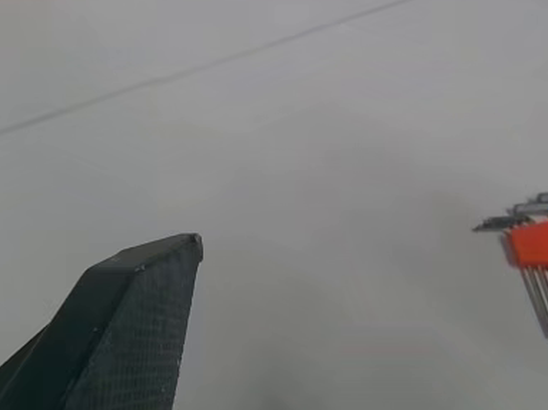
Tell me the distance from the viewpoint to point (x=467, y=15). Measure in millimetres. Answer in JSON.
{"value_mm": 313}
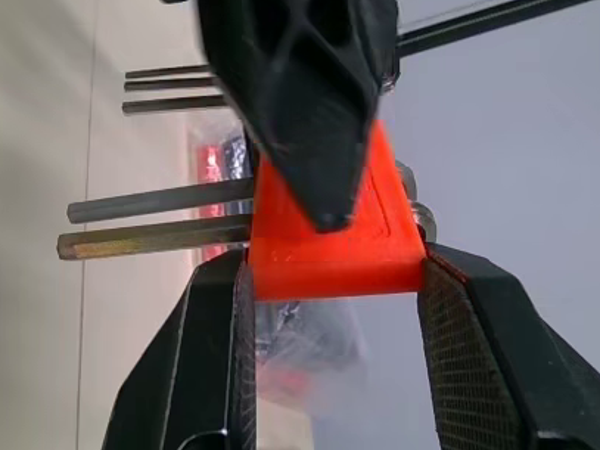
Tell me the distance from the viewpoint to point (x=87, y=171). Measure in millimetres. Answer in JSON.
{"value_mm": 332}
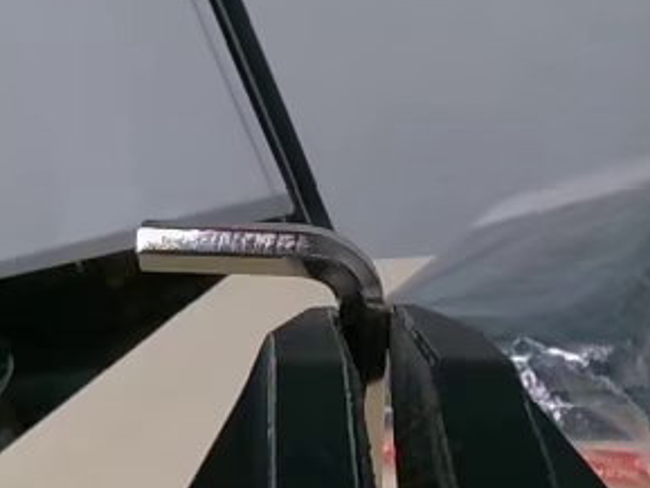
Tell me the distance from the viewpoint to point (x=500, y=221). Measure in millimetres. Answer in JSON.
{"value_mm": 592}
